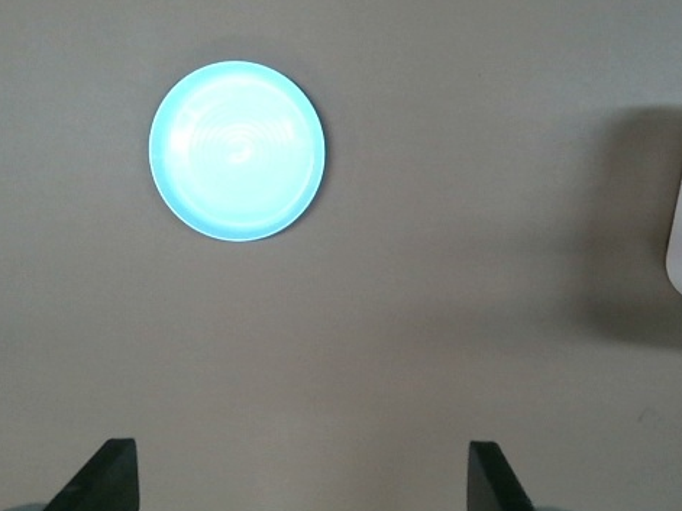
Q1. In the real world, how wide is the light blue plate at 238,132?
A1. Around 18.2 cm

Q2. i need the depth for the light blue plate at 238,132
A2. Around 59.2 cm

